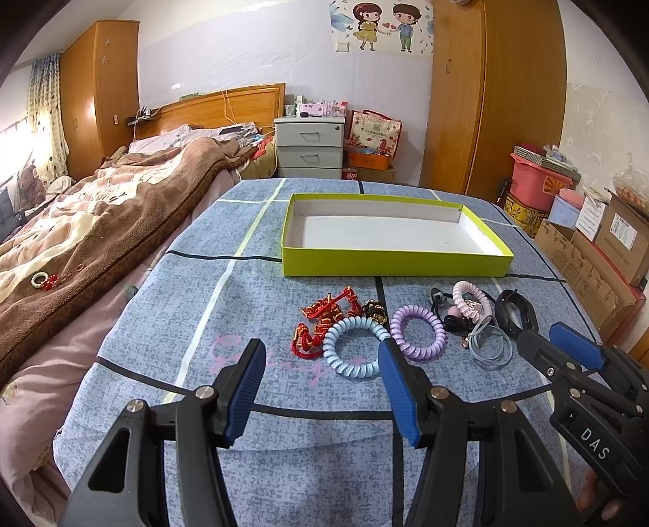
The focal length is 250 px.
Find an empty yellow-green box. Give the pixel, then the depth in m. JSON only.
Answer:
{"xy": [396, 266], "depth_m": 0.241}

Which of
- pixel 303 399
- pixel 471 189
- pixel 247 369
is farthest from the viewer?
pixel 471 189

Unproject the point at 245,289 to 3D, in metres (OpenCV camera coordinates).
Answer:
(-0.073, 0.010, 0.235)

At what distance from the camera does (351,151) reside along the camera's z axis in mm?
1508

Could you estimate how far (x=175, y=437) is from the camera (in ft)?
0.199

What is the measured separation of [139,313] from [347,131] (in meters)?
1.695

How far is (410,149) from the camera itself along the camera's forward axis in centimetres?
161.4

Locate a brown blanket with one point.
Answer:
(93, 227)

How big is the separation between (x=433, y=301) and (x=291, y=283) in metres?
0.139

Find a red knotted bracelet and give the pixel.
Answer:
(325, 320)

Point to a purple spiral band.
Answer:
(418, 333)

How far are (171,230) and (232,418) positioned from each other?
619 millimetres

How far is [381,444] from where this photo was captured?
0.126 meters

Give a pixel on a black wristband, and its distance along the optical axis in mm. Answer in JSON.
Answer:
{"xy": [517, 314], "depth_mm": 212}

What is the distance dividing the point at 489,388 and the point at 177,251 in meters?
0.357

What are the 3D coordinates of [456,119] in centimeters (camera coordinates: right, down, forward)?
(71.6, -84.0, 97.1)

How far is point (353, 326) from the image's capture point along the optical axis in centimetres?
19.4

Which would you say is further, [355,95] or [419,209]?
[355,95]

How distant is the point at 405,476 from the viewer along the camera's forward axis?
0.109 m

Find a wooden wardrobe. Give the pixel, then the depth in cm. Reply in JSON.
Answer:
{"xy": [491, 97], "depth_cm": 67.7}

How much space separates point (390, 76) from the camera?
4.203ft

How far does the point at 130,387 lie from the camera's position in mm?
139

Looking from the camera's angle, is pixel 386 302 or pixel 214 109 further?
pixel 214 109
